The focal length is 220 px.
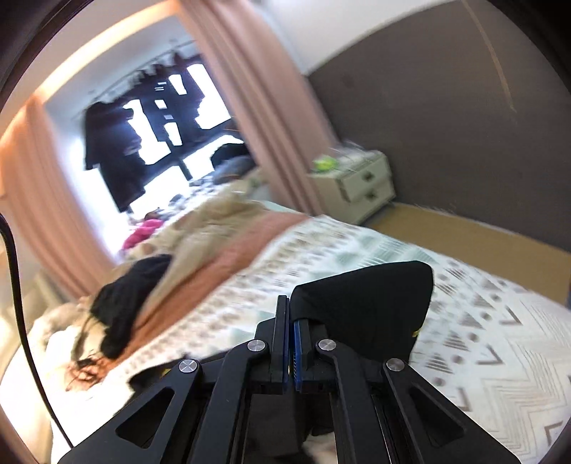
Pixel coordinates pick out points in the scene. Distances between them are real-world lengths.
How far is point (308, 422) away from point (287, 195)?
1.345 meters

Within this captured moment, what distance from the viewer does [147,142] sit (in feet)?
5.414

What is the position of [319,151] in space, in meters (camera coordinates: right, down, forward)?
(0.217, -0.680, 1.472)

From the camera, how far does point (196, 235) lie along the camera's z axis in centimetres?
101.6

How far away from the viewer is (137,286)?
0.784 metres

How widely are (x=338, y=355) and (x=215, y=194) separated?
1.495 meters

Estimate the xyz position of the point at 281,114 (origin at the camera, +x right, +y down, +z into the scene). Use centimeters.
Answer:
(-4.8, -88.0, 128.4)

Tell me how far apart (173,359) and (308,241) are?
0.547 metres

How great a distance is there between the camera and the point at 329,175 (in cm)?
129.2

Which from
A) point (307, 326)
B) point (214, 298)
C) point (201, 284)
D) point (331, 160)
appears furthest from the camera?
point (331, 160)

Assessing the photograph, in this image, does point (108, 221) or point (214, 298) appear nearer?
point (214, 298)

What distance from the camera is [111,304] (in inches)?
31.50

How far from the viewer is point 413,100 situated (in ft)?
2.781

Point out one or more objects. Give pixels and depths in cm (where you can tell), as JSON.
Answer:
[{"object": "black sleeve", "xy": [371, 299]}, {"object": "white nightstand", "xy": [360, 182], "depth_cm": 123.4}]

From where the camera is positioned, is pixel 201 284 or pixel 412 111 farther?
pixel 412 111

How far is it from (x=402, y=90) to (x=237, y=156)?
123.9cm

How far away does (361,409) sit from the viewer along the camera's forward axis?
48 mm

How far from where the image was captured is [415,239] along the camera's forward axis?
1.095 m
